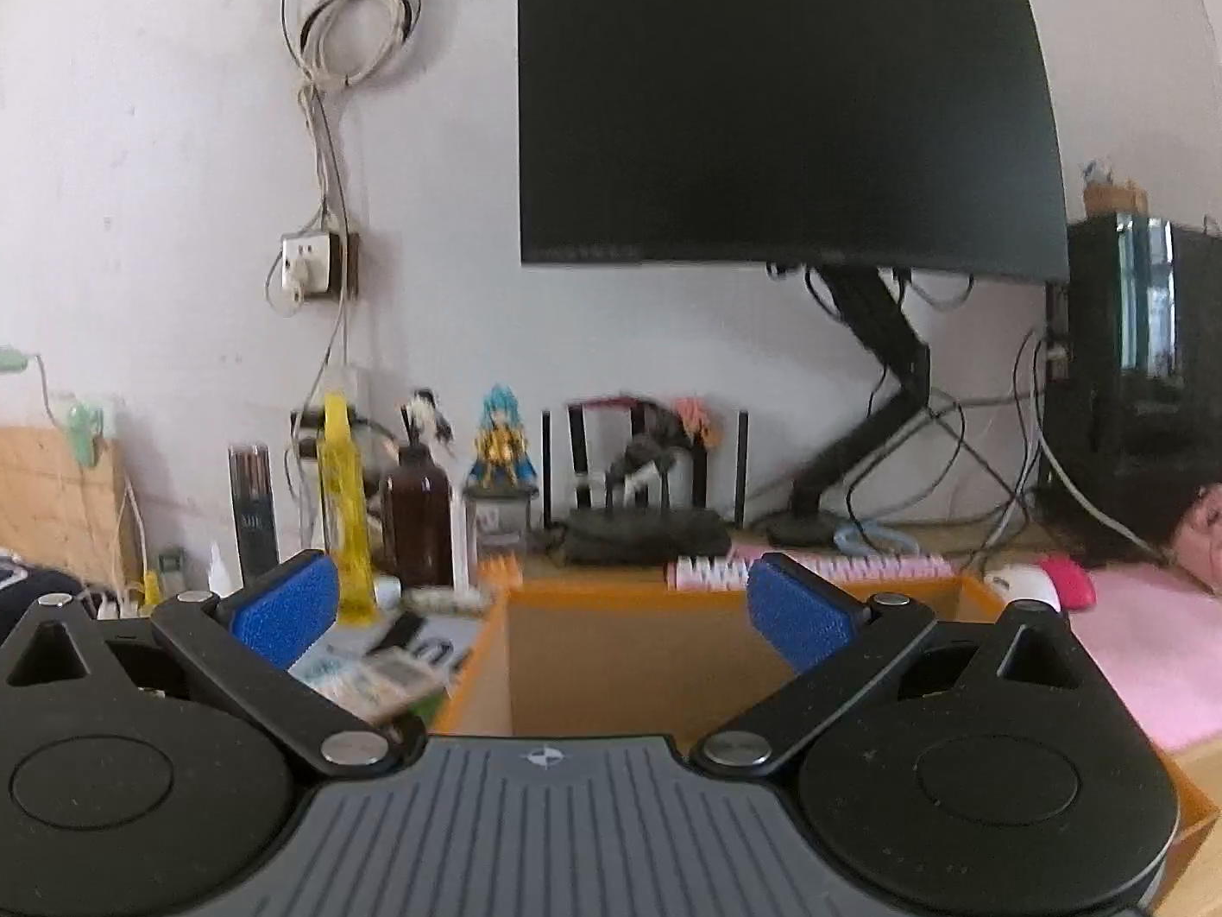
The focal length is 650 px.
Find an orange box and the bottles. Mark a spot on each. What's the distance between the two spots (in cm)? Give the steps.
Orange box: at (714, 647), depth ≈ 34.6 cm
Bottles: at (412, 521), depth ≈ 60.2 cm
Difference across the image ≈ 22.8 cm
Depth difference = 60.2 - 34.6 = 25.6 cm
Distance = √(difference across the image² + depth difference²) = √(22.8² + 25.6²) = 34.3 cm
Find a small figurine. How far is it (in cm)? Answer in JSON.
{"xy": [504, 452], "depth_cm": 62.0}
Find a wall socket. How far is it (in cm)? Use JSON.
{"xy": [304, 262], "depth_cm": 83.3}
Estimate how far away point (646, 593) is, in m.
0.347
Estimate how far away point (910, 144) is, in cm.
51.8
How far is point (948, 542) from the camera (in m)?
0.691
